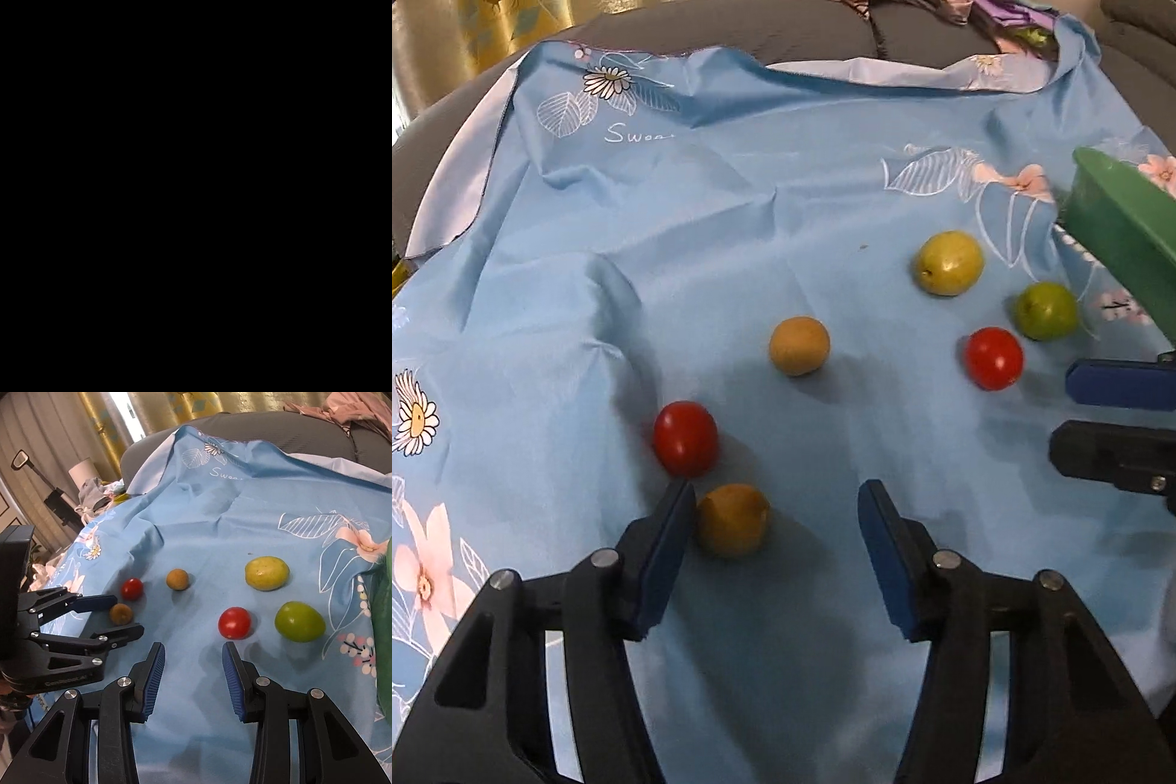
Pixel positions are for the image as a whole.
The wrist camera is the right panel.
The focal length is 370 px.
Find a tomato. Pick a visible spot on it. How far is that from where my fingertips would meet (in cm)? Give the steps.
Where the fingertips would meet: at (782, 490), depth ≈ 13.1 cm
Tomato: at (685, 437), depth ≈ 13.2 cm
Ahead = object depth - fingertip depth = 13.2 - 13.1 = 0.1 cm
Right of the fingertips ≈ -3.5 cm
Down from the fingertips ≈ -1.9 cm
Distance = √(ahead² + right² + down²) = √(0.1² + (-3.5)² + (-1.9)²) = 4.0 cm
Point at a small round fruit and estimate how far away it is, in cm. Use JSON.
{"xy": [734, 519], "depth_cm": 11.2}
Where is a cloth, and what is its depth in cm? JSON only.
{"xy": [601, 253], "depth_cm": 17.5}
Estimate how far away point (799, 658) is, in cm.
10.4
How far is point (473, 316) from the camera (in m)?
0.189
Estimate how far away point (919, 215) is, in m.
0.220
